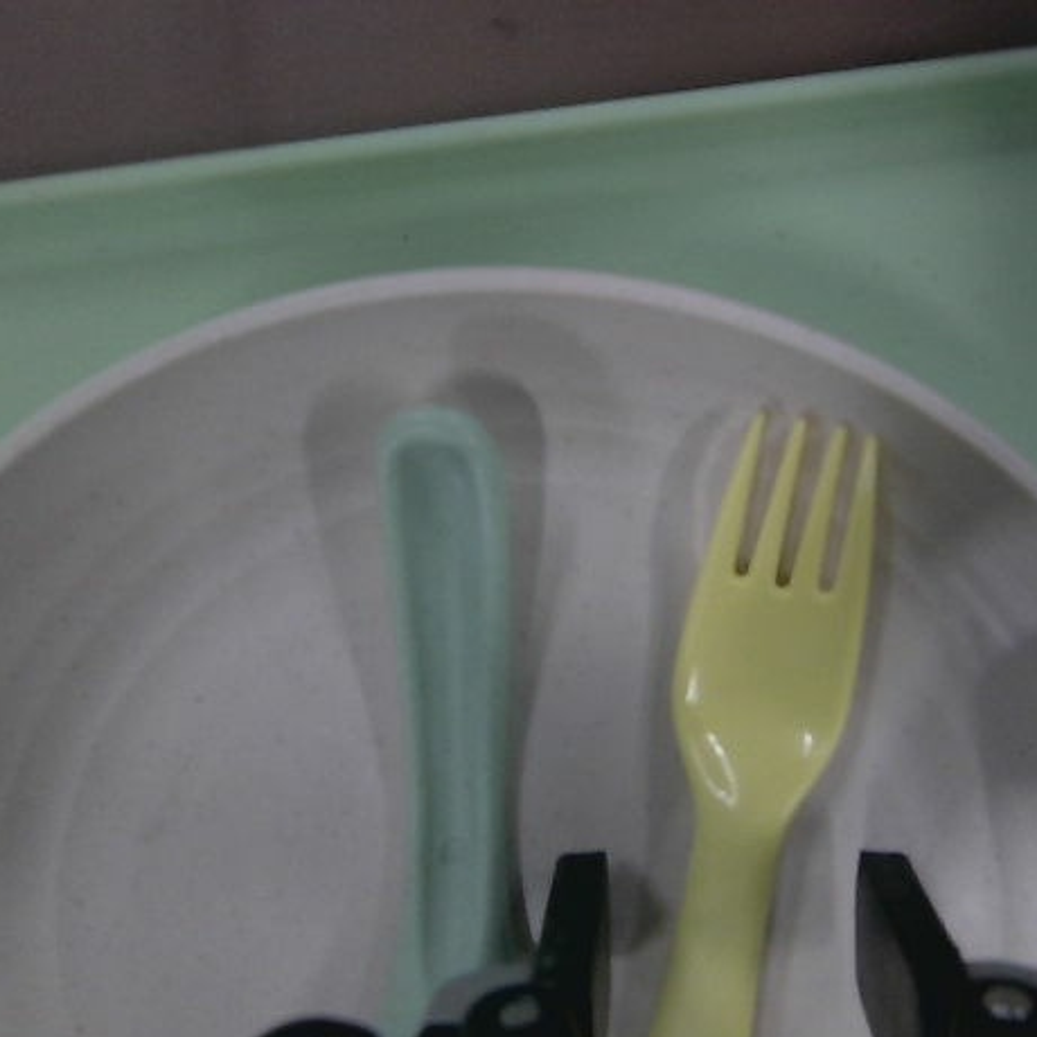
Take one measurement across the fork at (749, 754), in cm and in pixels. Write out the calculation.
True size ~ 2.0 cm
Edges: (679, 743), (823, 767)
Size in pixels = sqrt((823 - 679)**2 + (767 - 743)**2) = 146 px
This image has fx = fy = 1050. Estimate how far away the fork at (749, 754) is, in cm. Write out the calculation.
Distance from the camera = focal length * true size / size in pixels = 1050 * 2.0 / 146 = 14.4 cm
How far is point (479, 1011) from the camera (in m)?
0.11
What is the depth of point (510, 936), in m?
0.15
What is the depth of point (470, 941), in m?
0.15
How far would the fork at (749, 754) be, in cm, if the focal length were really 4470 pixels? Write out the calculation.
Distance from the camera = focal length * true size / size in pixels = 4470 * 2.0 / 146 = 61.2 cm
